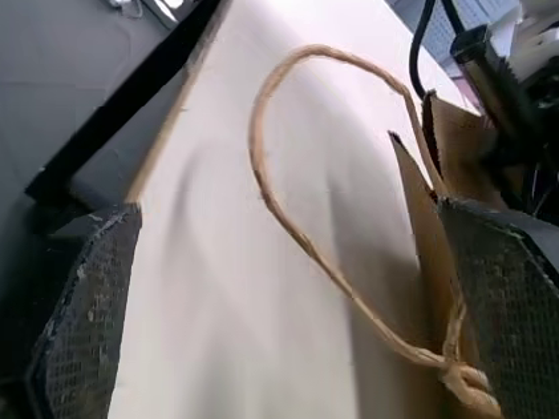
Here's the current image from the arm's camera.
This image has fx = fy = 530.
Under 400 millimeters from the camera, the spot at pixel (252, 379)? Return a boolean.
true

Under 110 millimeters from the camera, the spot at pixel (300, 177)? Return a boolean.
false

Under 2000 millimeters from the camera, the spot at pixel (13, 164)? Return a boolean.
true

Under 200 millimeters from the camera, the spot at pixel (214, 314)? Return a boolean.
true

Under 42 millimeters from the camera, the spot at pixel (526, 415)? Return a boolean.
false

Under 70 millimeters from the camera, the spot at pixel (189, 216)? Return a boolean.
false

